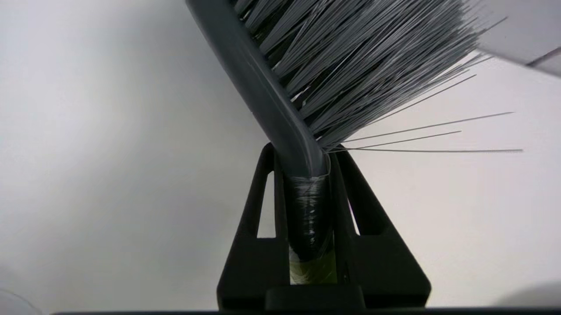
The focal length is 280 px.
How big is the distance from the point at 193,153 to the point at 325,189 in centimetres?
11.6

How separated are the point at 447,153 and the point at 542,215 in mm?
80

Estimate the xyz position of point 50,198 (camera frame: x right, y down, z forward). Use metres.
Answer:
(-0.149, 0.024, 0.178)

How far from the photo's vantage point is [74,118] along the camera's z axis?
0.617 feet

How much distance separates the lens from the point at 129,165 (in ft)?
0.607

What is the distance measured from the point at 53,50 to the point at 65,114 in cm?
4.9

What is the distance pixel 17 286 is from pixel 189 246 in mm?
101

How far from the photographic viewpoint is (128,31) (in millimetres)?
201

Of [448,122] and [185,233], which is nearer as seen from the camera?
[185,233]

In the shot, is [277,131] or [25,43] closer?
[277,131]

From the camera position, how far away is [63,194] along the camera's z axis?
0.586 feet

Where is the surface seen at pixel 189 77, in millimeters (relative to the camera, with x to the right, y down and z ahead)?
(-67, -59, 198)

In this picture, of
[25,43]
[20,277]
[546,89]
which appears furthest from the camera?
[546,89]

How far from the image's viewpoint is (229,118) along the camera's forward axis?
19.5cm

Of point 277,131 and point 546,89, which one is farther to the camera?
point 546,89

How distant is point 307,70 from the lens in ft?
0.331

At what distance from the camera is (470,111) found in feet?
0.684

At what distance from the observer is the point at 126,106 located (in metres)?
0.192

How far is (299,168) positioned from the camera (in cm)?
10.2

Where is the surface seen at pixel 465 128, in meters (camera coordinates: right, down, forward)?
(0.133, -0.024, 0.206)

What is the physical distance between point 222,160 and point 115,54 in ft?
0.357

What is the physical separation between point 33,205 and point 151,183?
7.2cm

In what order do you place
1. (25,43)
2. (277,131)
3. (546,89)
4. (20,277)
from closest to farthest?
(277,131) → (20,277) → (25,43) → (546,89)
